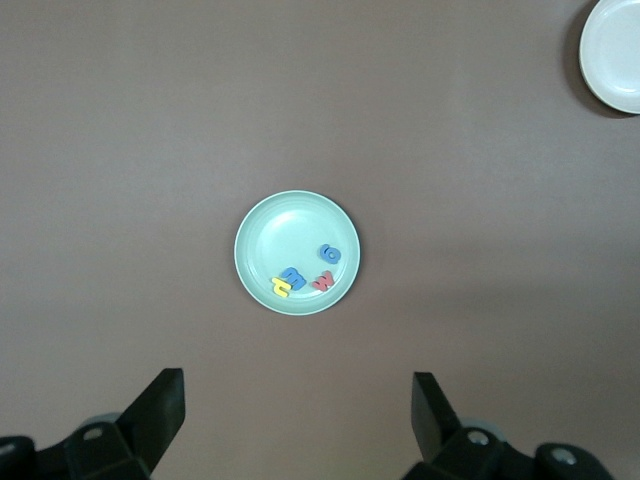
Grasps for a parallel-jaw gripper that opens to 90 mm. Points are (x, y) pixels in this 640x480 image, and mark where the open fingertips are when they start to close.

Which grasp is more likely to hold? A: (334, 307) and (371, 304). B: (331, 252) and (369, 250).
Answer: B

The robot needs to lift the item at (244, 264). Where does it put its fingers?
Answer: [[337, 253], [363, 254]]

